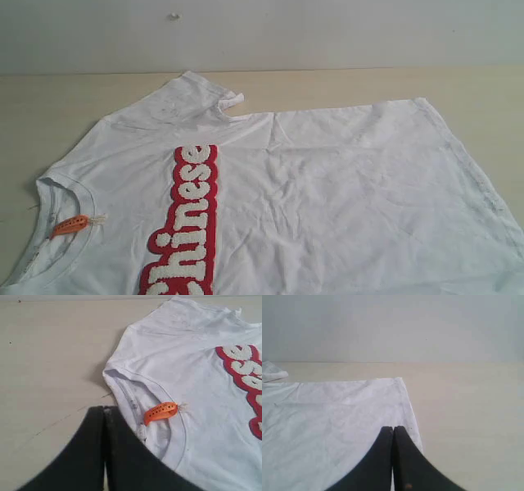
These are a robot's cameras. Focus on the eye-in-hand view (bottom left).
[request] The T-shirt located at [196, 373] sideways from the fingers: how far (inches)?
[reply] 5.9 in right
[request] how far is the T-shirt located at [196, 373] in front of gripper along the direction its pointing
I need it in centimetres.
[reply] 27.2 cm
